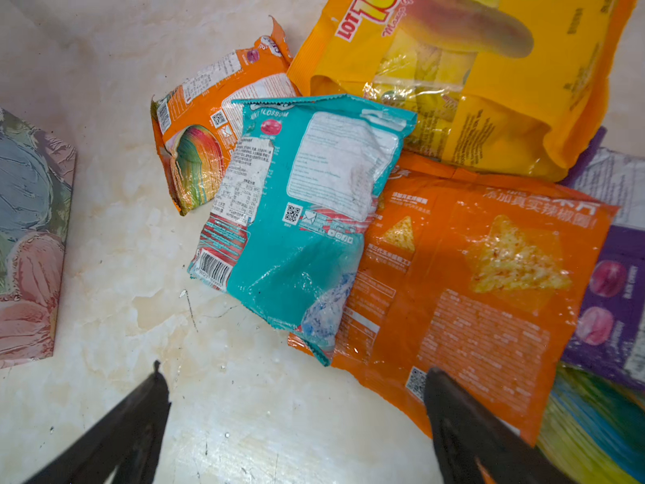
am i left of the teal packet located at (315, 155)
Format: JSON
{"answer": true}
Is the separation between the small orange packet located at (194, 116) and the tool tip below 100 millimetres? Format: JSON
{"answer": false}
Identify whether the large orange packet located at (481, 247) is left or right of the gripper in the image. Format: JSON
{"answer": "right"}
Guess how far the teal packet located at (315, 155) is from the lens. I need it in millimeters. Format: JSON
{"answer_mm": 172}
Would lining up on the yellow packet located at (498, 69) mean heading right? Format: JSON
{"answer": true}
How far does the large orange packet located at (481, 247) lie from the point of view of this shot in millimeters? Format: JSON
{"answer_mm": 151}
